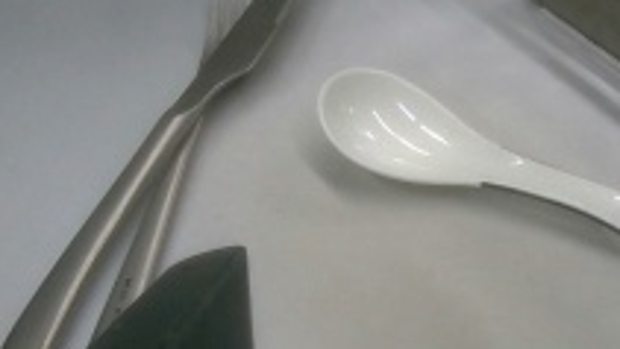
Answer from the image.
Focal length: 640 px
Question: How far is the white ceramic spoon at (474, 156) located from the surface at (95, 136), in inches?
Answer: Approximately 5.9 in

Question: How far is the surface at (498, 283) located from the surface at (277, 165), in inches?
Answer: Approximately 3.7 in

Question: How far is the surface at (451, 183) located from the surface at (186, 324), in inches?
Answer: Approximately 6.0 in

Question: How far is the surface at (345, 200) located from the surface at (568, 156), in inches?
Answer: Approximately 3.3 in

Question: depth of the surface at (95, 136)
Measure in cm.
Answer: Approximately 27.0 cm

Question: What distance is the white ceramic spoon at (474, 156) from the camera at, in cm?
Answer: Approximately 22.2 cm

